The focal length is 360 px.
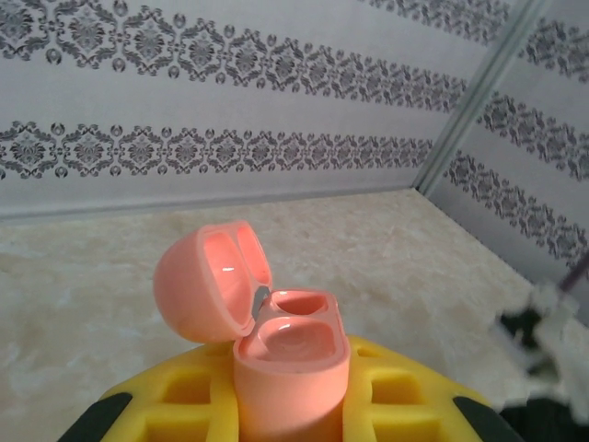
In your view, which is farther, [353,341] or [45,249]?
[45,249]

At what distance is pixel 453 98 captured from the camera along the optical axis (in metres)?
0.73

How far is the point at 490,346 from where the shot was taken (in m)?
0.47

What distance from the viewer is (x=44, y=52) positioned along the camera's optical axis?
34.8 cm

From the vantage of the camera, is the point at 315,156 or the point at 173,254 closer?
the point at 173,254

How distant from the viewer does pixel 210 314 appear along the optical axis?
6.0 centimetres

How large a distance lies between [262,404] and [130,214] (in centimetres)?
45.9

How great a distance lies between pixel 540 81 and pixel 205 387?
80.5 cm

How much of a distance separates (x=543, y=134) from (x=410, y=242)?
325 millimetres

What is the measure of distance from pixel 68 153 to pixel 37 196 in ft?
0.22

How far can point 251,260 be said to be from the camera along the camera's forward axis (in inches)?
3.89

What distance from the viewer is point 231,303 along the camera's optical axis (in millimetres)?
70

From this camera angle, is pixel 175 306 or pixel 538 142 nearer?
pixel 175 306

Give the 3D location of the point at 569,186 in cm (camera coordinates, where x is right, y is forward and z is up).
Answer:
(49.7, 63.3, 6.6)

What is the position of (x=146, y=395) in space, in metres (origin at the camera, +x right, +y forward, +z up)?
(-0.025, 0.062, -0.030)

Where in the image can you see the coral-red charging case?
(293, 368)

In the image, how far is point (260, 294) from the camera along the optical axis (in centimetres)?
8.7

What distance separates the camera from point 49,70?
35.8 centimetres
